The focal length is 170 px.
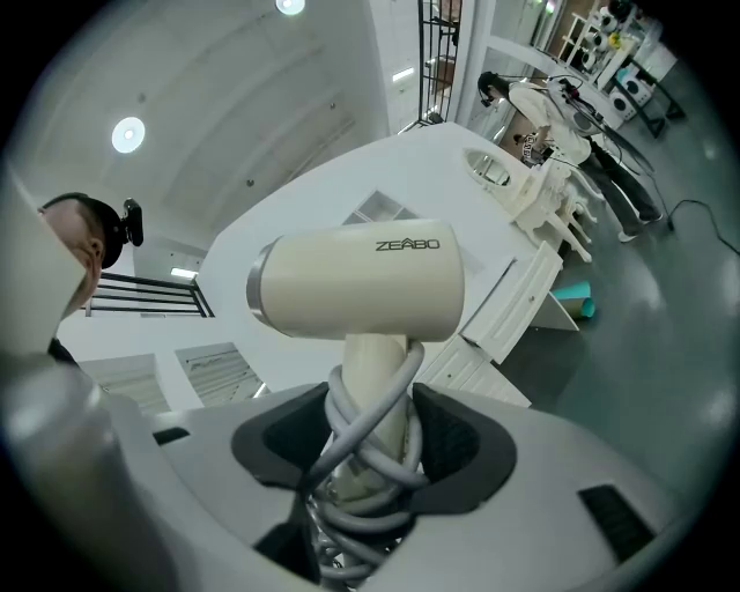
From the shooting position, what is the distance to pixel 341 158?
5.771 feet

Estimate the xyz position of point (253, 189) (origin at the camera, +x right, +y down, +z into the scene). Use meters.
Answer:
(-3.010, -2.701, 3.534)

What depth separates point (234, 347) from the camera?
1.828m

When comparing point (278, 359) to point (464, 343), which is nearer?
point (464, 343)

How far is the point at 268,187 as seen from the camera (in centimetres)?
378.5

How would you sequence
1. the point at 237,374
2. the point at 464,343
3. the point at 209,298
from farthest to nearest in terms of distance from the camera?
the point at 237,374
the point at 209,298
the point at 464,343

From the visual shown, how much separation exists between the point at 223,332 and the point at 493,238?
3.205 metres

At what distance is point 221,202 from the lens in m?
3.119

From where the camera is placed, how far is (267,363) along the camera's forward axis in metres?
1.690

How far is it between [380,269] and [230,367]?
3.212 metres

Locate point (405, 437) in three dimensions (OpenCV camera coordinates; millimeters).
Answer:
(19, 81, 82)

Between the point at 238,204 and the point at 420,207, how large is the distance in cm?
442.3

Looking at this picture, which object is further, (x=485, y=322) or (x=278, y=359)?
(x=278, y=359)

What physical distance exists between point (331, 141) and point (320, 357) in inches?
230.52

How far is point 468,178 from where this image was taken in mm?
1507

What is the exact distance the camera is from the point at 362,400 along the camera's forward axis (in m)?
0.084

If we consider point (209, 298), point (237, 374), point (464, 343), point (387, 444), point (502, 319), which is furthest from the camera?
point (237, 374)

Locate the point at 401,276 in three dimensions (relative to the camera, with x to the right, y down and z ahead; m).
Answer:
(0.014, -0.009, 0.082)

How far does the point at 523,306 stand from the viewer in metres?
0.595

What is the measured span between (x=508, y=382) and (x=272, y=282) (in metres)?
1.207

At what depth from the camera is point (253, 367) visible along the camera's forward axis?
1.720 metres

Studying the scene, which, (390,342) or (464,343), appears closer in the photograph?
(390,342)

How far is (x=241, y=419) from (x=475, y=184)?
86.64 inches
